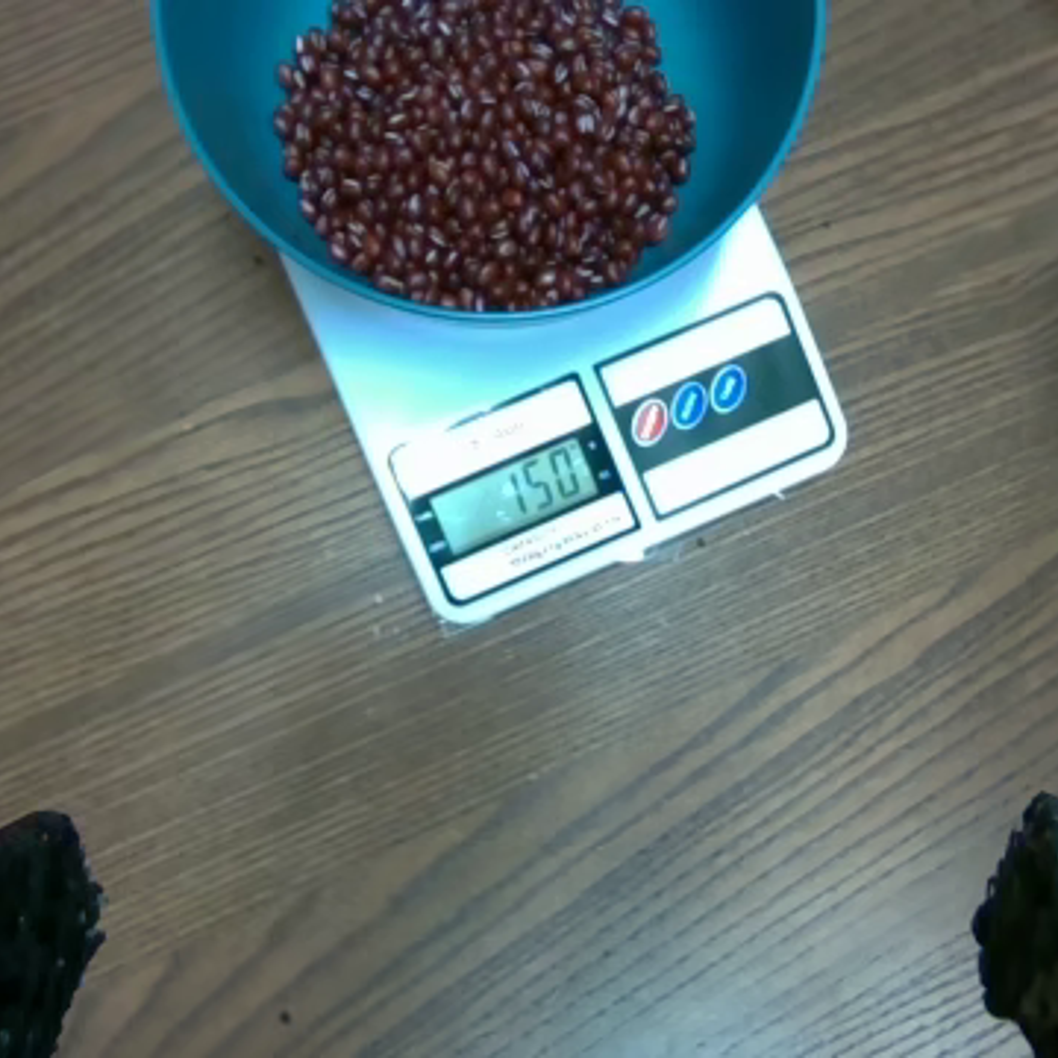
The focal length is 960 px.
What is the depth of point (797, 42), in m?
0.252
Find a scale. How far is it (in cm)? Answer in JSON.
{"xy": [571, 436], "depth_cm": 31.5}
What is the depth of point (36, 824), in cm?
8.9
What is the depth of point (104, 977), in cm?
31.6
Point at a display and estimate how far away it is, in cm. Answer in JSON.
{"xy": [512, 498], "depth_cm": 31.5}
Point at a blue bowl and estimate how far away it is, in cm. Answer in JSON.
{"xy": [742, 45], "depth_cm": 27.9}
